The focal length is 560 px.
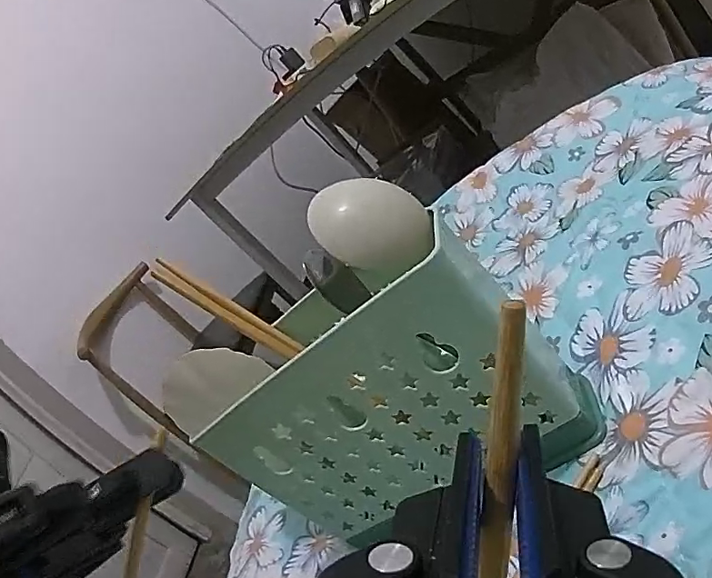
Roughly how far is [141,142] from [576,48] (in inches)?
54.48

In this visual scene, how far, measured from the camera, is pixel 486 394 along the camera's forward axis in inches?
10.24

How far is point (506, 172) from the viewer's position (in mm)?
536

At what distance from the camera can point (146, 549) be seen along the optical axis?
1.557m

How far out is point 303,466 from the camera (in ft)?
0.977

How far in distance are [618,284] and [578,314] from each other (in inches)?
1.29

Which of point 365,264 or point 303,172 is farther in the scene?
point 303,172

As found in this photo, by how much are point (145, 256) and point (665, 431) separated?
1.626 meters

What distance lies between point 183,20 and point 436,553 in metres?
2.439

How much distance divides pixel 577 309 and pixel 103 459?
1.560m

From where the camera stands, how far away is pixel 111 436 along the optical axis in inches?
54.71

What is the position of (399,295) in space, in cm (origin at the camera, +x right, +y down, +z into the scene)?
(1.8, 0.3, 23.3)

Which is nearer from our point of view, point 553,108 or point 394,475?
point 394,475

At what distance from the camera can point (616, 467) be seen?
24.0cm

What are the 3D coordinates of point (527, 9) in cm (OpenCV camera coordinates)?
(49.2, -88.7, 154.1)

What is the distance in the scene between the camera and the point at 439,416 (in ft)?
0.882

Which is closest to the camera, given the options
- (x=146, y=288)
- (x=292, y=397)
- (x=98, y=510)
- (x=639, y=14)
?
(x=98, y=510)

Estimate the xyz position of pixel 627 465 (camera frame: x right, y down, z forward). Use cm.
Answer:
(12.7, 8.5, 23.5)

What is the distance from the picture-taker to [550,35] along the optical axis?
120.2 centimetres

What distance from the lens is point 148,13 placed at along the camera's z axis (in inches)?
77.72

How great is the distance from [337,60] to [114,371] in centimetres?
92.9

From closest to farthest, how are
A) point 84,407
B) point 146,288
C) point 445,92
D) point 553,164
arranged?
point 553,164 → point 84,407 → point 146,288 → point 445,92

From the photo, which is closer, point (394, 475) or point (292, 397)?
point (292, 397)
